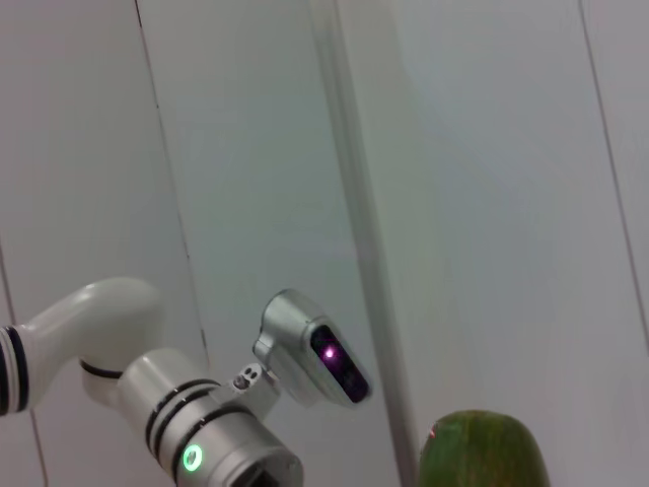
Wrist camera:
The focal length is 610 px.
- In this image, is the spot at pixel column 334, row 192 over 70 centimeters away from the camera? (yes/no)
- Yes
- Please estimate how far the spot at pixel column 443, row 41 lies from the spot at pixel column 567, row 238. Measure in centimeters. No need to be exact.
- 31 centimeters
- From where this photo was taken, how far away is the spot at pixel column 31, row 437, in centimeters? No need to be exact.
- 135 centimeters
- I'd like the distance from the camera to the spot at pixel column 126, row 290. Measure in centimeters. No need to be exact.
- 50 centimeters
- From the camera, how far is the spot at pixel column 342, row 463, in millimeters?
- 1358 millimeters
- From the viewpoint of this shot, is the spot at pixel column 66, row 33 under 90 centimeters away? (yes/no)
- No
